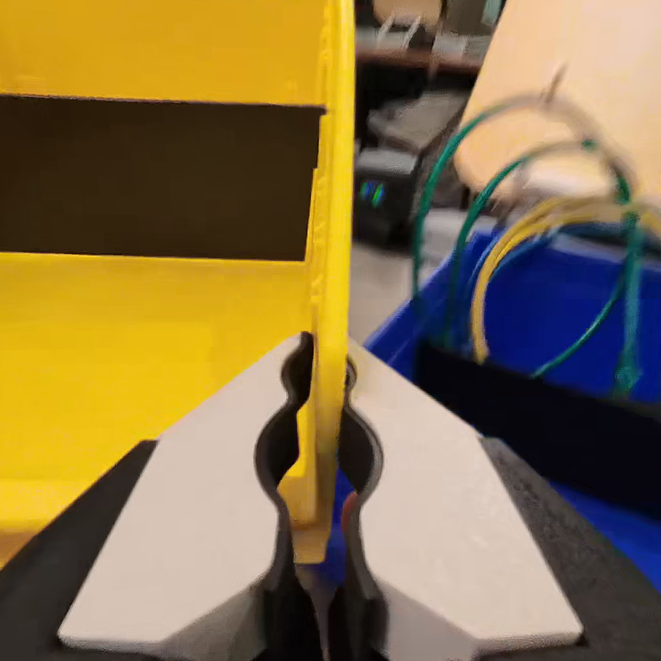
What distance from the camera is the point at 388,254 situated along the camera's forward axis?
0.648 m

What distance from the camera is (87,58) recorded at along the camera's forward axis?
1.019 feet

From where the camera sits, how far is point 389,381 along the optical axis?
11.1 cm

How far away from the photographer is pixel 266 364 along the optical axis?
0.381 feet

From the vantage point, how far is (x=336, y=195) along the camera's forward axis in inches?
5.50

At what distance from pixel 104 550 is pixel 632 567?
0.073m

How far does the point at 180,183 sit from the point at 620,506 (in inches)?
12.25

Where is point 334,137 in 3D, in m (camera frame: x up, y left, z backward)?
(0.052, -0.001, -0.154)

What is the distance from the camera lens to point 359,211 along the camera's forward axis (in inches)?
26.34

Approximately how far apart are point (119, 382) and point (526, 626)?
0.616ft

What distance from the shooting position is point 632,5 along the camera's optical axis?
450 millimetres

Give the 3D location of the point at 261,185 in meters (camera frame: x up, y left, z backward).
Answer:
(0.058, 0.028, -0.225)

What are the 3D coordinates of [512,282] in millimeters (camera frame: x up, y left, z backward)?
(36, -146, -437)

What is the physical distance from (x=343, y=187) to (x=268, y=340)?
10.2 cm

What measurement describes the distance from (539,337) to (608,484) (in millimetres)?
149

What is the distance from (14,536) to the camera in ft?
0.420

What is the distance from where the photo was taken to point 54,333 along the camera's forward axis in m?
0.228
